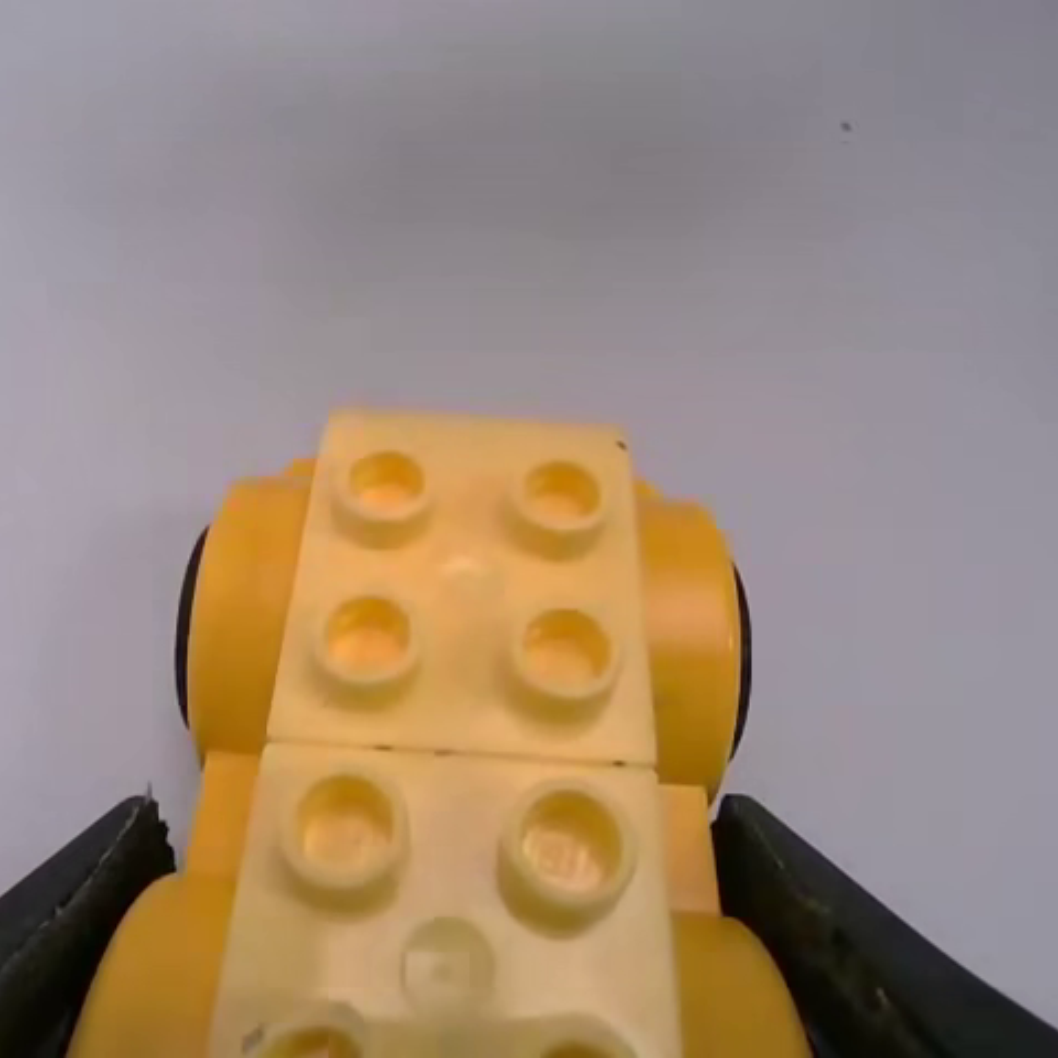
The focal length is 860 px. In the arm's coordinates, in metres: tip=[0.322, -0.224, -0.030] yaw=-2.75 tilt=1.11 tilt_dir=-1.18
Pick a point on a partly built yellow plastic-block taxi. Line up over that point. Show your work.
Partly built yellow plastic-block taxi: at (466, 688)
Spot straight below the gripper: (422, 849)
Gap right in the image ≈ 0.004 m
Gap up in the image ≈ 0.004 m
Image right, in the arm's axes = (cos(yaw), sin(yaw)) = (cos(-2.75), sin(-2.75)) = (-0.924, -0.382)
Image up, in the arm's axes = (-sin(yaw), cos(yaw)) = (0.382, -0.924)
Move = gap right · image right + gap up · image up = 0.004 · (-0.924, -0.382) + 0.004 · (0.382, -0.924) = (-0.002, -0.005) m
Goal = tip + move = (0.322, -0.224) + (-0.002, -0.005) = (0.320, -0.229) m
Distance to move = √((-0.002)² + (-0.005)²) = 0.005 m
Lined up before the move (within 0.02 m)? 0.005 < 0.02, so yes
